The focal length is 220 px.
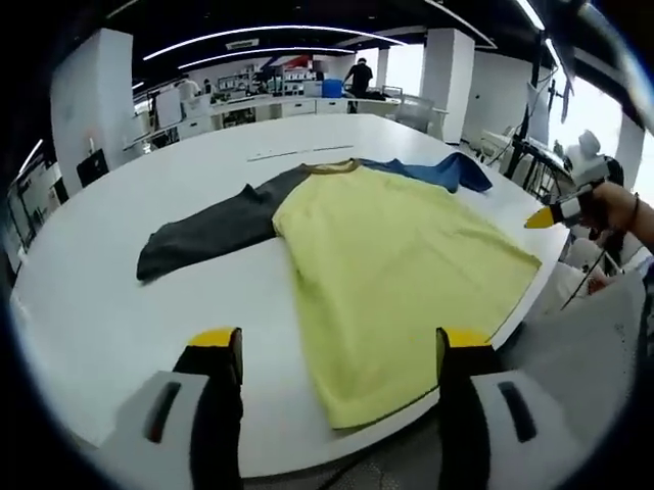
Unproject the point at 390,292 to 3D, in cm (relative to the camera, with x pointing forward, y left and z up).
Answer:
(21.2, -5.6, -5.4)

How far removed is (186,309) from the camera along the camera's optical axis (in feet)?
0.60

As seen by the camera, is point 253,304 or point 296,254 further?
point 296,254

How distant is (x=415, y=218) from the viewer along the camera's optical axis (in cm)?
31.1

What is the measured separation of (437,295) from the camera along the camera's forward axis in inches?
8.19

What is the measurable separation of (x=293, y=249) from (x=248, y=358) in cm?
13.4

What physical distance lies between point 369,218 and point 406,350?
18.9cm

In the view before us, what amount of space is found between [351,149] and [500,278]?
18.95 inches

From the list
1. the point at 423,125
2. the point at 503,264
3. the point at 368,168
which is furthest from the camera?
the point at 423,125

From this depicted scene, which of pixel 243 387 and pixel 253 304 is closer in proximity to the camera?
pixel 243 387

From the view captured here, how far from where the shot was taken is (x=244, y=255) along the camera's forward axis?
0.25m

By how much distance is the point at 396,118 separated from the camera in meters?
2.57

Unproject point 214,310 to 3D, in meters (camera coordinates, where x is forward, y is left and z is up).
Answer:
(0.187, 0.125, -0.073)

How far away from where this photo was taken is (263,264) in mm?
238

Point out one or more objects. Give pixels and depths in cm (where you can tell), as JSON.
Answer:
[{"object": "standing person", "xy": [359, 77], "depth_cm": 359.8}, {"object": "white table", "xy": [112, 306]}, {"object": "blue sleeve", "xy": [439, 168], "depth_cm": 47.8}, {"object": "dark grey sleeve", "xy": [209, 229], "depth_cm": 27.2}]

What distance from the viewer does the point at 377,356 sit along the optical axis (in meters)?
0.16

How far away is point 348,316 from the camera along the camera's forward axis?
189mm

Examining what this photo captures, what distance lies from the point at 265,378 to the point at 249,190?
0.989 feet
